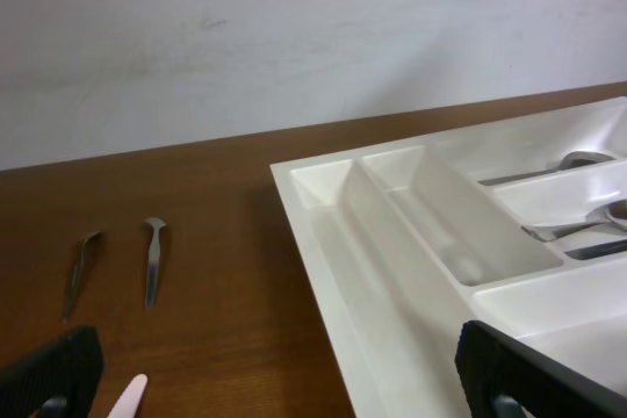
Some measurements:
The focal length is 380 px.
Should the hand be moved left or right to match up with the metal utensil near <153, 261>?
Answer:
Left for the metal utensil near <153, 261>.
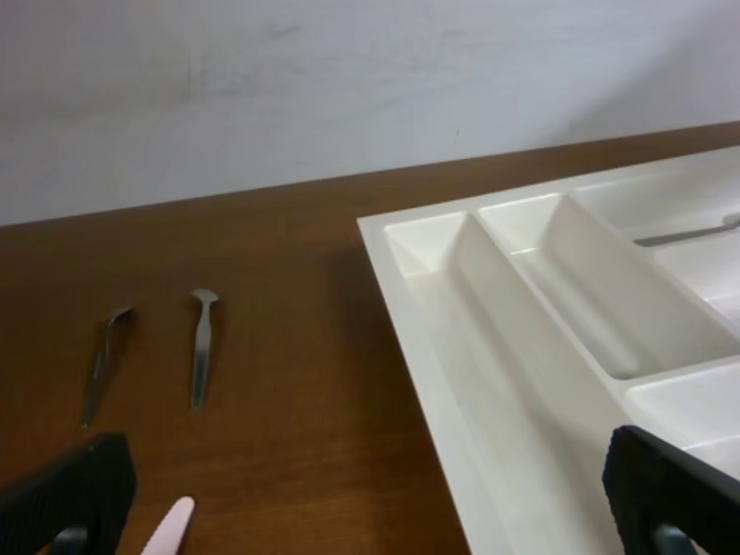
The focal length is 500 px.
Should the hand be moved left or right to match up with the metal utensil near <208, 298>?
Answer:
Left for the metal utensil near <208, 298>.
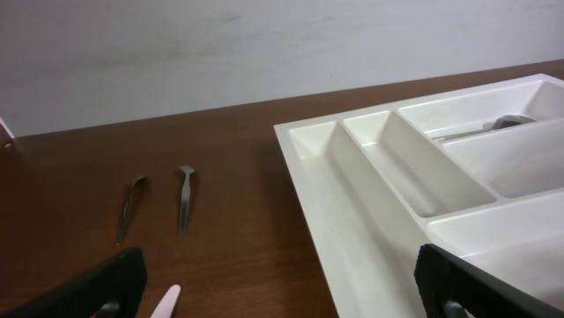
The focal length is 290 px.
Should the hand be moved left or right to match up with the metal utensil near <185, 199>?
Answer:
Left for the metal utensil near <185, 199>.
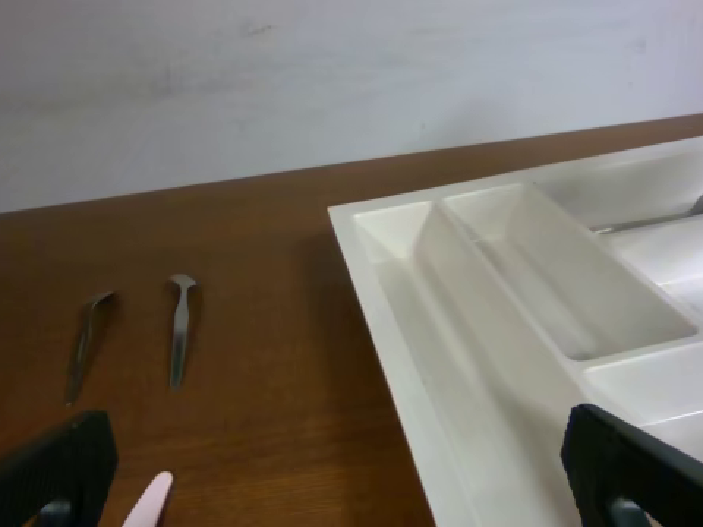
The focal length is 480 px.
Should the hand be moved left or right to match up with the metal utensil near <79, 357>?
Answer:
Left for the metal utensil near <79, 357>.
